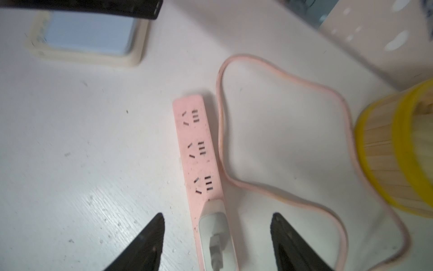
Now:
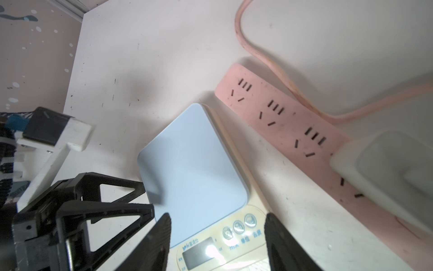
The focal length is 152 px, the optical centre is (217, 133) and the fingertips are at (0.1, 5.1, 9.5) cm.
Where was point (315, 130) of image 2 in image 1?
[211, 179]
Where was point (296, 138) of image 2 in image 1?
[198, 176]
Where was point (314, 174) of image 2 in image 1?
[191, 205]
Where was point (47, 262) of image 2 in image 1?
out of view
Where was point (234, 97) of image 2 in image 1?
[183, 118]
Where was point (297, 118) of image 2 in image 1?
[207, 165]
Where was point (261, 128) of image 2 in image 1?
[184, 154]
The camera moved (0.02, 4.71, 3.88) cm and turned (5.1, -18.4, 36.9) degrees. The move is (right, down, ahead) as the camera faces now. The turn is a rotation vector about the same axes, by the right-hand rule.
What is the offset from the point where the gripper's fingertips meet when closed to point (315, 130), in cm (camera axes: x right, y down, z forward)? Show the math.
Same point in image 1: (211, 179)
Lens distortion: small, but non-square pixels can throw off triangulation
Depth ≈ 13.3 cm
Right of the camera = (x - centre x) * depth / focal length = (315 - 217) * 13.3 / 152 = 8.6 cm
Down from the camera = (y - centre y) * depth / focal length = (130 - 133) * 13.3 / 152 = -0.3 cm
Offset = (right, down, depth) - fingertips = (8.6, -0.3, 13.3) - (0.1, 5.1, 9.5) = (8.5, -5.4, 3.8) cm
Between the fingers? no
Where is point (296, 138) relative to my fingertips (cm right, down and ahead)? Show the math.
Same point in image 1: (198, 176)
Lens distortion: small
Corrected for the turn = (198, 176) rotated by (-5.1, 18.4, -36.9) degrees = (281, 179)
Parallax in y = 179 - 138 = 41 px
Pixels from centre = 179 - 133 = 46 px
Depth = (focal length * move down - pixels from centre * move ahead) / parallax = (152 * 4.71 - 46 * 3.88) / 41 = (715.92 - 178.48) / 41 = 537.44 / 41 = 13.1 cm
Right of the camera = (x - centre x) * depth / focal length = (296 - 217) * 13.1 / 152 = 6.8 cm
Down from the camera = (y - centre y) * depth / focal length = (138 - 133) * 13.1 / 152 = 0.4 cm
Offset = (right, down, depth) - fingertips = (6.8, 0.4, 13.1) - (0.1, 5.1, 9.5) = (6.7, -4.7, 3.6) cm
Between the fingers? no
